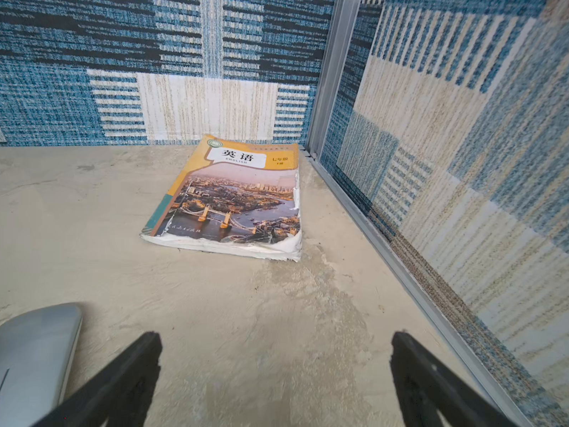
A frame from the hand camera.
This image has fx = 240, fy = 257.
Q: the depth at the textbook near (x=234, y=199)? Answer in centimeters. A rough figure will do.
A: The textbook near (x=234, y=199) has a depth from the camera of 33 cm.
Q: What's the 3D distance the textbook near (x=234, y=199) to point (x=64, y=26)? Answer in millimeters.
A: The distance from the textbook near (x=234, y=199) to point (x=64, y=26) is 344 mm.
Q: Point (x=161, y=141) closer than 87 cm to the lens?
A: Yep.
